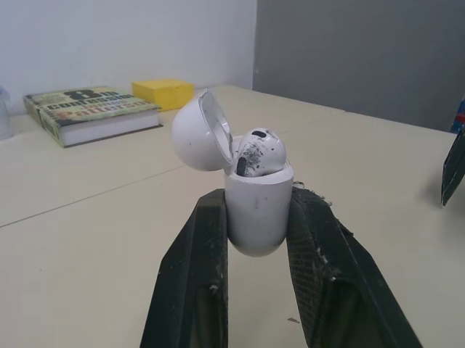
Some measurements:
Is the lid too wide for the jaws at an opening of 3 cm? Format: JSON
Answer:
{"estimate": false}
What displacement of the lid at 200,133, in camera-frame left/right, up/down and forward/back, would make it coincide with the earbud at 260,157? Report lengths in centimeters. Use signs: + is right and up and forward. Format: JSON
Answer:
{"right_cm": 1.5, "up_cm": -0.6, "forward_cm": 0.5}
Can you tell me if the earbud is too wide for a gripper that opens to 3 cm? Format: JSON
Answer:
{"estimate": false}
